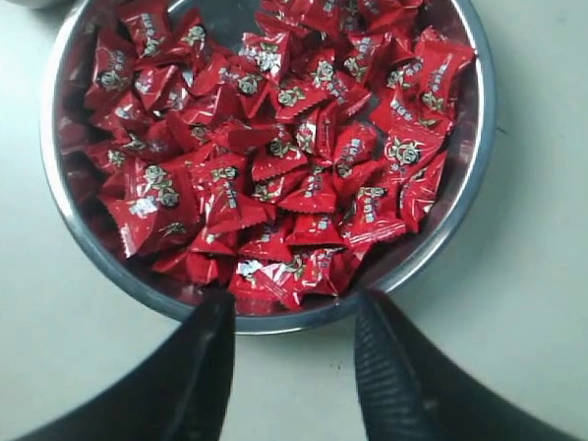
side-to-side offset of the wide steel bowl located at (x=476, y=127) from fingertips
right by 9.0 centimetres
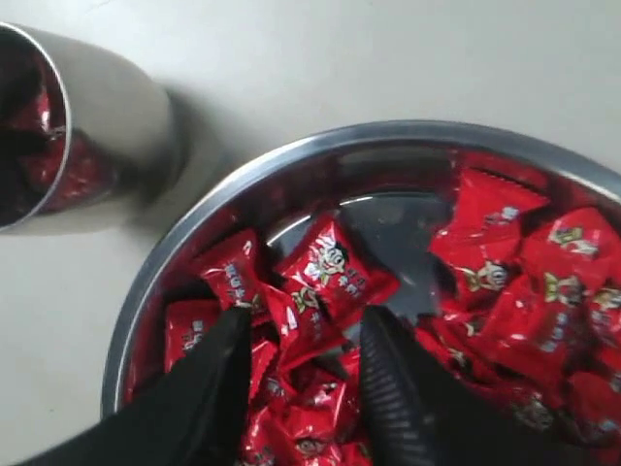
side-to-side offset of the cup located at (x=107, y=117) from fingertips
left by 6.4 centimetres
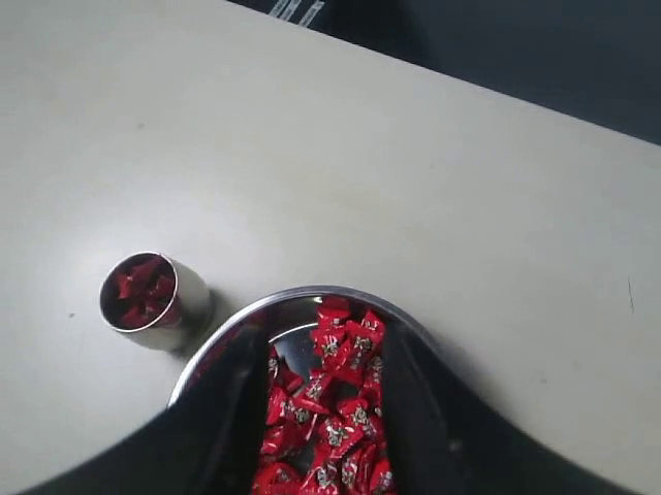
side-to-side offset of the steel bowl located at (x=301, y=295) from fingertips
left by 1.9 centimetres
